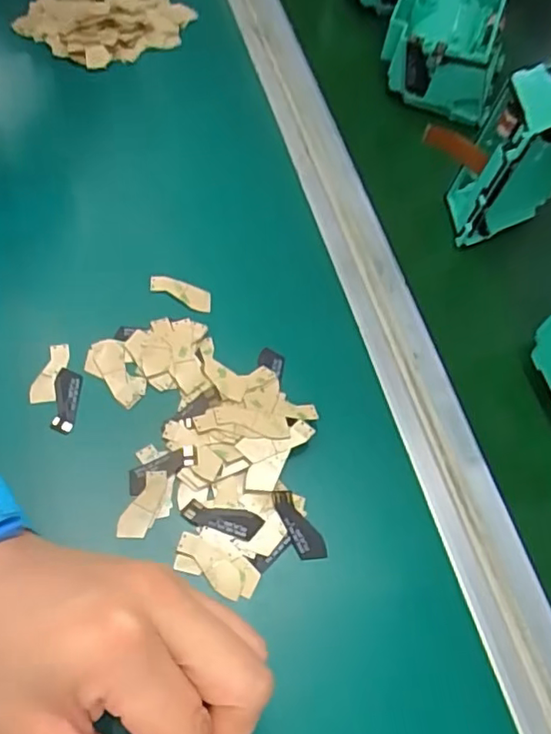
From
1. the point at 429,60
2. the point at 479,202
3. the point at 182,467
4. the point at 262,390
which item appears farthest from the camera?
the point at 429,60

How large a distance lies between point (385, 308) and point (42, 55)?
0.973 feet

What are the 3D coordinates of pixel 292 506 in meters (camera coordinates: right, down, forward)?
(0.006, 0.069, 0.280)

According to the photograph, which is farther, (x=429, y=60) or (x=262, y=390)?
(x=429, y=60)

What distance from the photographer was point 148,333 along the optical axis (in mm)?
322

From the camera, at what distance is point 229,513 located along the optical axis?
0.274 m

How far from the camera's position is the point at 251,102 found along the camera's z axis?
0.497 meters

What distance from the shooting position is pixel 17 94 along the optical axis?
445 mm

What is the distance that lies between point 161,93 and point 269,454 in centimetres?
30.6

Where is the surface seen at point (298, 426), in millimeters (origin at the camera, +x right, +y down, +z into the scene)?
(8, 33, 299)

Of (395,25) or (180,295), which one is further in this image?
(395,25)

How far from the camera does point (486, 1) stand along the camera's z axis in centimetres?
46.6

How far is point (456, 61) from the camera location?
43.4cm

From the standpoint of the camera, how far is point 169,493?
0.276 metres

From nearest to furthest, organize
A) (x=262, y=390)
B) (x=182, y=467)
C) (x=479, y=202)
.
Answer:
(x=182, y=467) → (x=262, y=390) → (x=479, y=202)

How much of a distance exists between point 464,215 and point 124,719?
1.130 feet

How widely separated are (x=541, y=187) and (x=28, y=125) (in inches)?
13.31

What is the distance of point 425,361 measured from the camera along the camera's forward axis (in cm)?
34.7

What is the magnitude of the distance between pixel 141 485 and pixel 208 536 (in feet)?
0.134

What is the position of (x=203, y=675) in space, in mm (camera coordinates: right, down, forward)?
(-22, 96, 166)

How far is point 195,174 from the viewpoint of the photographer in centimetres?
52.1

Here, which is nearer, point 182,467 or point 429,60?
point 182,467

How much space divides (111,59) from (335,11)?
0.178 meters
